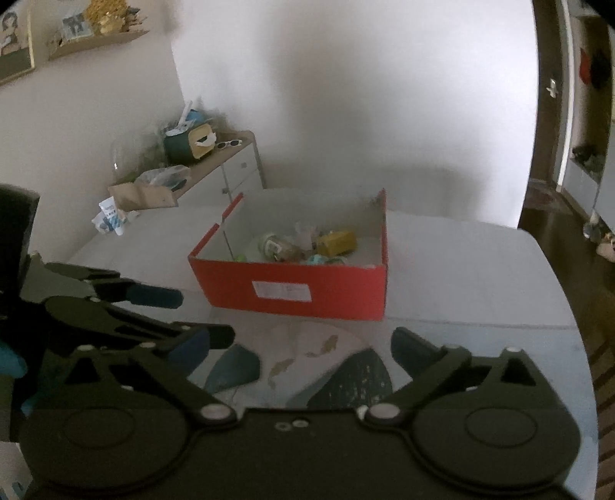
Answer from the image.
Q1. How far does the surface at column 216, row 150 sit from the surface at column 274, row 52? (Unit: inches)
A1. 19.5 inches

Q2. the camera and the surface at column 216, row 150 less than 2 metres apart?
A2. yes

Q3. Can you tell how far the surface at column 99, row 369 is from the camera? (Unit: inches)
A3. 2.7 inches

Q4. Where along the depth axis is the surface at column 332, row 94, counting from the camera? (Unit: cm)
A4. 100.6 centimetres

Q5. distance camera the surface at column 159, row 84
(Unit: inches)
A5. 39.0 inches

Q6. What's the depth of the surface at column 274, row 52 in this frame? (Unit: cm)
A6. 94.0 centimetres

